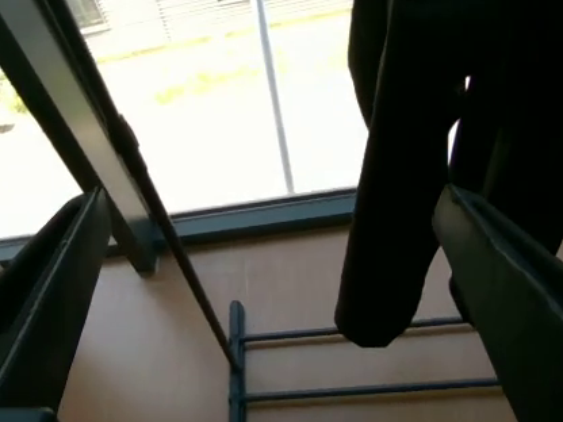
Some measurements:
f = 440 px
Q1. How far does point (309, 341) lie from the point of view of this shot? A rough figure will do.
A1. 1.28 metres

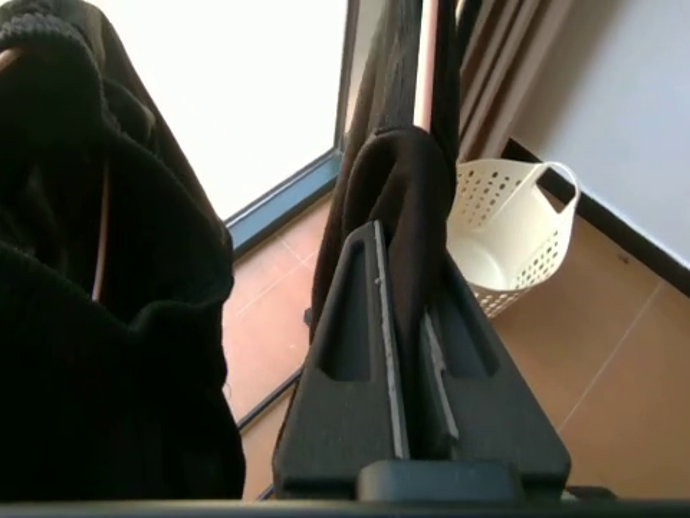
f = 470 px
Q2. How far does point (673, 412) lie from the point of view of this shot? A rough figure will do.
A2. 1.22 metres

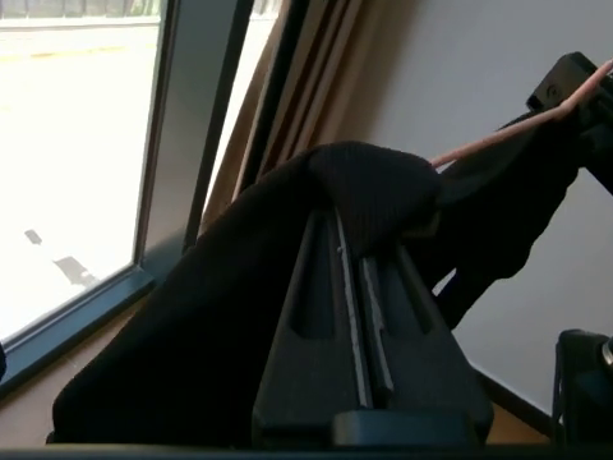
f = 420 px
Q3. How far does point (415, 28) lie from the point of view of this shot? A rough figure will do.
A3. 1.12 metres

